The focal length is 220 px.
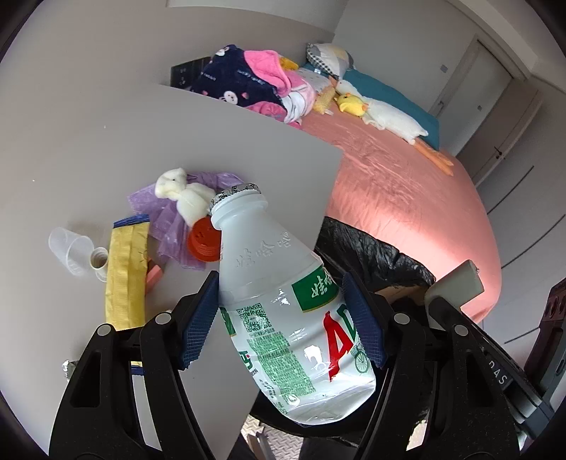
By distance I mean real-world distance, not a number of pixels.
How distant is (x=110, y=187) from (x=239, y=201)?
24.5cm

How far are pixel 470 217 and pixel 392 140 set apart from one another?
0.76 meters

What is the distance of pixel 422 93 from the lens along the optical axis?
2.05 m

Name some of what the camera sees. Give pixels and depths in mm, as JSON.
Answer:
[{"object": "table", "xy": [106, 142], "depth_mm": 261}, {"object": "bottle", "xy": [283, 301], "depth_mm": 95}]

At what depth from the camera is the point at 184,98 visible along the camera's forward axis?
38.4 centimetres

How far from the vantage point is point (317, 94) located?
114.5 centimetres

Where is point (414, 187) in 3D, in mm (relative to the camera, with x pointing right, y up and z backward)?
(687, 199, -998)

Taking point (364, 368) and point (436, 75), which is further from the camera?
point (436, 75)

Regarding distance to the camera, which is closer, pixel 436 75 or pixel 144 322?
pixel 144 322

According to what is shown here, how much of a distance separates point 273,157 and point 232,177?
101 millimetres

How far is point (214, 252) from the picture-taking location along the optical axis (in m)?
0.20

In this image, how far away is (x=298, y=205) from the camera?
0.963ft

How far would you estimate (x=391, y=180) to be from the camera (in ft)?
3.15

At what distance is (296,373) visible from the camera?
0.290 ft

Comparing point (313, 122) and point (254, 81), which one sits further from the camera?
point (313, 122)

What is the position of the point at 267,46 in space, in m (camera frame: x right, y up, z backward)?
(-0.081, 0.876, -0.803)

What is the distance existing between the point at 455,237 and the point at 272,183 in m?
1.10

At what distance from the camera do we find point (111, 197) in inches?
8.50
